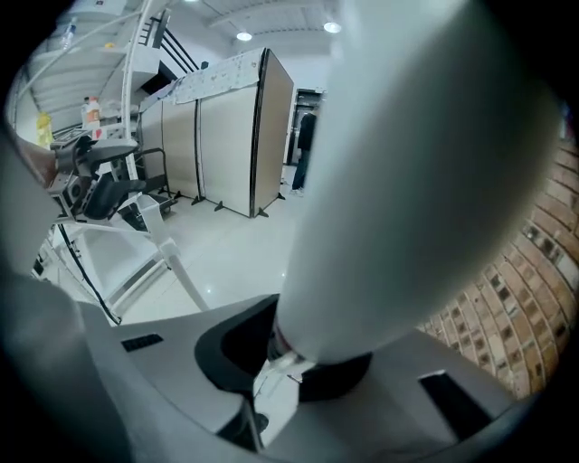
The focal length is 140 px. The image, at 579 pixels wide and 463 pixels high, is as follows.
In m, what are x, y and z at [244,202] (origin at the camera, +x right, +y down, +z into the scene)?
(-0.463, -0.311, 1.503)

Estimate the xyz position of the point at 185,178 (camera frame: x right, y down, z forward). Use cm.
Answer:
(-149.0, -75.5, 169.3)

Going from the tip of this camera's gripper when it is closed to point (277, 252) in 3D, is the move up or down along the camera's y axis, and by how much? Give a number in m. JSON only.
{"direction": "down", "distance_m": 0.155}

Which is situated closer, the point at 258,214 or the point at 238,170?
the point at 238,170

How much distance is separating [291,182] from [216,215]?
7.040 feet

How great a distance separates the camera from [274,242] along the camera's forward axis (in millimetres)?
1303

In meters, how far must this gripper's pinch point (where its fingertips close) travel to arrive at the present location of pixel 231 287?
0.895

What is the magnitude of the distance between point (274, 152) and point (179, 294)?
1.719 meters

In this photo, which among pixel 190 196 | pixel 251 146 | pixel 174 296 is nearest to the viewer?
pixel 174 296

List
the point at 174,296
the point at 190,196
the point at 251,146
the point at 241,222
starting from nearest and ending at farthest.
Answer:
the point at 174,296, the point at 251,146, the point at 241,222, the point at 190,196

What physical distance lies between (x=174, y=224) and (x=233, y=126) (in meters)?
1.220

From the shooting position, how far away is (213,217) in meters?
1.497

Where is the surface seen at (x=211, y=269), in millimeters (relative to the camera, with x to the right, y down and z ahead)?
(-560, 300, 937)

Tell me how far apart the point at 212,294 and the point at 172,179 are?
208.8 centimetres

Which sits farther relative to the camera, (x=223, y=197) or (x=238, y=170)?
(x=223, y=197)

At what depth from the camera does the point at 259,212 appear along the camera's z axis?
168.6 centimetres

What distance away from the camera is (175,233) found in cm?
117.3

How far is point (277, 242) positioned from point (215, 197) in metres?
1.095

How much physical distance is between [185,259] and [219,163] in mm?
1103

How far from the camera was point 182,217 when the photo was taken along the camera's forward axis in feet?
4.588

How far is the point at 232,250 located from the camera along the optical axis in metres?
1.137

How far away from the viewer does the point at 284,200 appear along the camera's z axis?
2202 millimetres

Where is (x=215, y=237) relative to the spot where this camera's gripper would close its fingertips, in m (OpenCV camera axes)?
(-0.666, 0.024, 1.129)

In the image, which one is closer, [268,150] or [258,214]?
[268,150]

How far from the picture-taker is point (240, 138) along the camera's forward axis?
3.783 feet

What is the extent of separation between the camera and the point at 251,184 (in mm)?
1369
